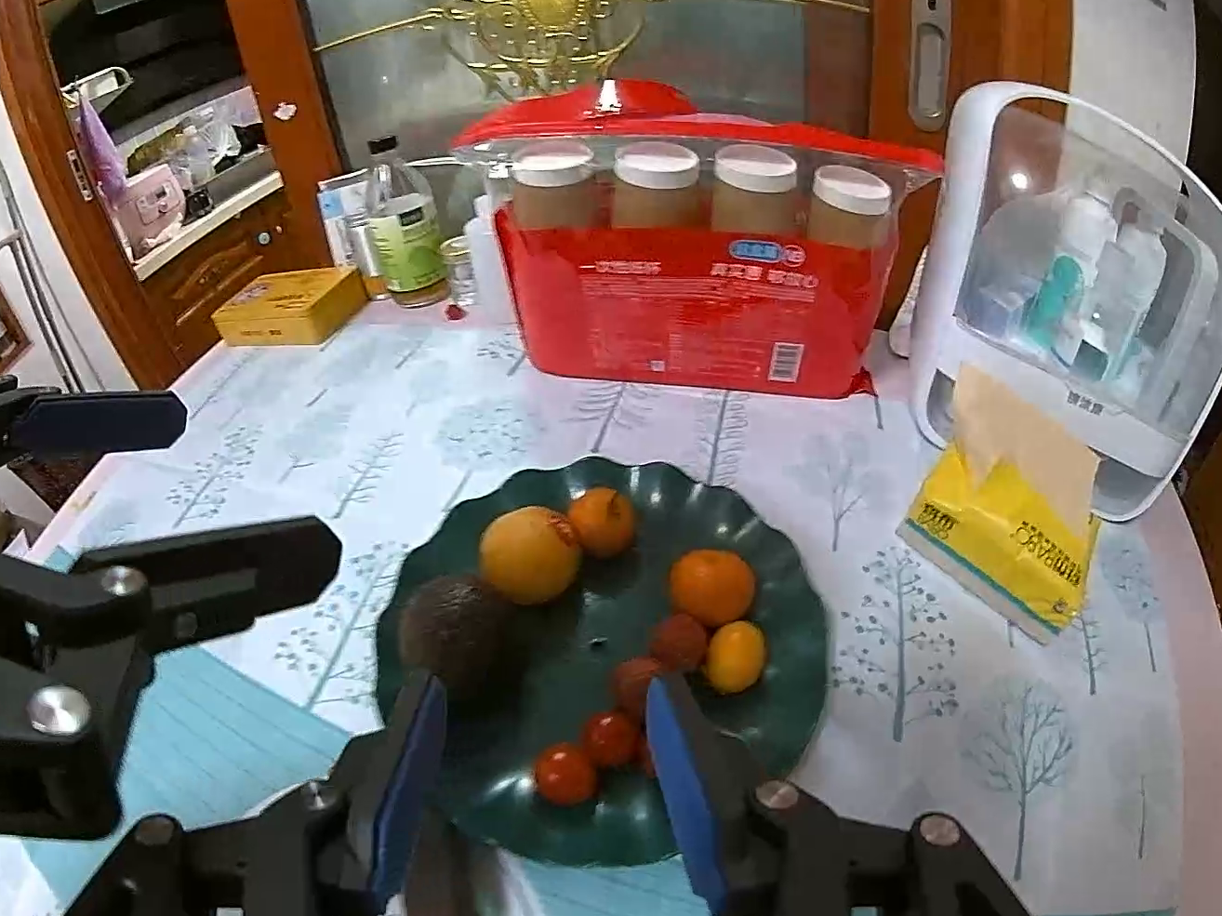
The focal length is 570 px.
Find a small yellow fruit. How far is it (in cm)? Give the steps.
Position in the image: (736, 651)
Opposite edges: (730, 693), (742, 620)
Size in pixels = sqrt((742 - 730)^2 + (693 - 620)^2) = 74 px
Physical size ≈ 3.6 cm
Distance = focal length * physical size / size in pixels = 570 * 3.6 / 74 = 27.7 cm
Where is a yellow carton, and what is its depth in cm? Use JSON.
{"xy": [286, 307], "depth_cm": 54.8}
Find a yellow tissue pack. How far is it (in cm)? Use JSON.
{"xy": [999, 512], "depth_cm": 25.8}
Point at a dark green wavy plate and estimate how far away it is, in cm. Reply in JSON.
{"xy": [617, 601], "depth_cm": 31.8}
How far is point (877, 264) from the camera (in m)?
0.306
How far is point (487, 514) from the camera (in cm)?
35.1
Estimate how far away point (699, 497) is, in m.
0.341
